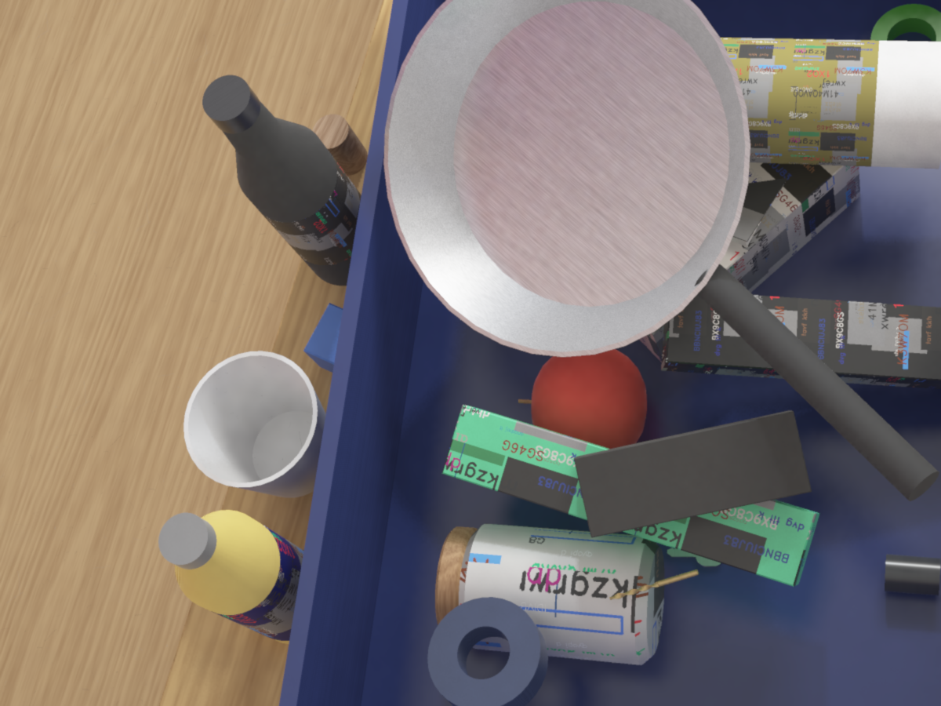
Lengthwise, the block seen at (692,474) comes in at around 0.13m.
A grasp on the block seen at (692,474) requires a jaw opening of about 0.05m.
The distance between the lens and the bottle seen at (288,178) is 1.02m.
